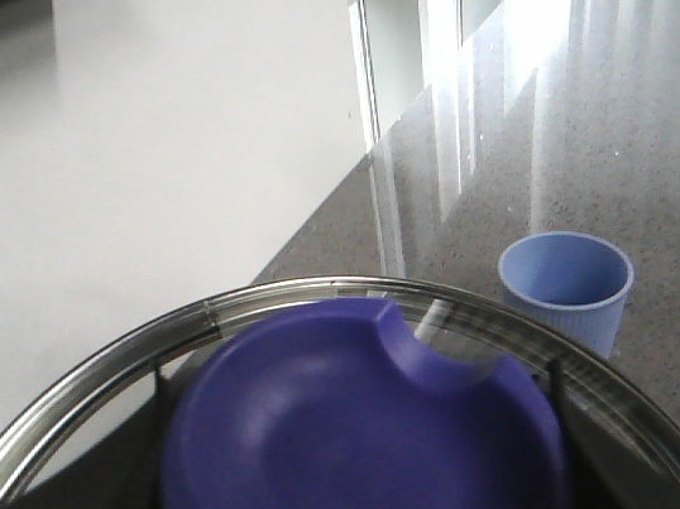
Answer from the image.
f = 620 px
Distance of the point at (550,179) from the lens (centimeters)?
Approx. 70.9 cm
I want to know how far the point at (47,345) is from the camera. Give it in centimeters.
Approx. 40.5 cm
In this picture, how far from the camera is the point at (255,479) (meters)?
Approx. 0.097 m
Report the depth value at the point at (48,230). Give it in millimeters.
Approx. 391 mm
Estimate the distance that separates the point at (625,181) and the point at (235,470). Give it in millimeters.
Approx. 684 mm
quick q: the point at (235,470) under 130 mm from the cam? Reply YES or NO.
YES
